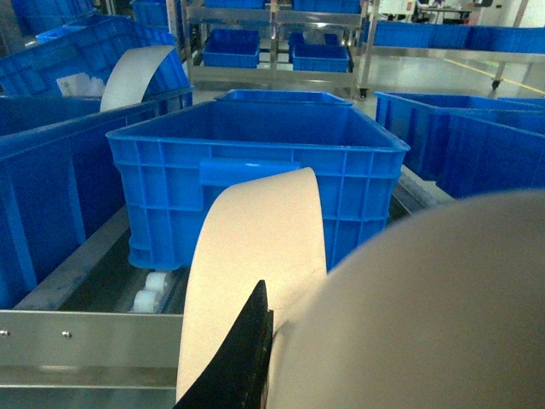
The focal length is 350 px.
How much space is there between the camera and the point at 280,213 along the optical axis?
118mm

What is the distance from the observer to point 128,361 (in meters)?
0.321

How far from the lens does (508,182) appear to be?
542mm

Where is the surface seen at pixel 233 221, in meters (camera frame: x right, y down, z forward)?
(-0.015, 0.003, 0.115)

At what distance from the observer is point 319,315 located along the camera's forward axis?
0.222 feet

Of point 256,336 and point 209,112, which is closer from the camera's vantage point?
point 256,336

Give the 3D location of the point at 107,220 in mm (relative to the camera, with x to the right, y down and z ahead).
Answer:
(-242, 12, 482)

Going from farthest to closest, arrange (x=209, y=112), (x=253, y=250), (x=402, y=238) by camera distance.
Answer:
(x=209, y=112) > (x=253, y=250) > (x=402, y=238)

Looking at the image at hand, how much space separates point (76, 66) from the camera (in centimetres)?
71.4

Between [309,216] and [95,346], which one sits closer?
[309,216]

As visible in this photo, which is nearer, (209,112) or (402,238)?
(402,238)

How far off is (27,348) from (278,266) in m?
0.336

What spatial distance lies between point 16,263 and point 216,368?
36.5 centimetres

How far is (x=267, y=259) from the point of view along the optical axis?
0.342ft

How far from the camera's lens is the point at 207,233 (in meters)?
0.112

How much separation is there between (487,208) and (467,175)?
0.679 m

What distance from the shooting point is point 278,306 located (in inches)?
3.66

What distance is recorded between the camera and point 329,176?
34.9 cm

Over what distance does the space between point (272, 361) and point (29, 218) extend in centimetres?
37.0

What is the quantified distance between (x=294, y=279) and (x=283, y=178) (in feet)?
0.165

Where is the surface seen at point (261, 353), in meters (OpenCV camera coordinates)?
(-0.004, 0.029, 0.070)

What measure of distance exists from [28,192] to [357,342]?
0.390 meters

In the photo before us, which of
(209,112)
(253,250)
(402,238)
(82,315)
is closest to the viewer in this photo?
(402,238)
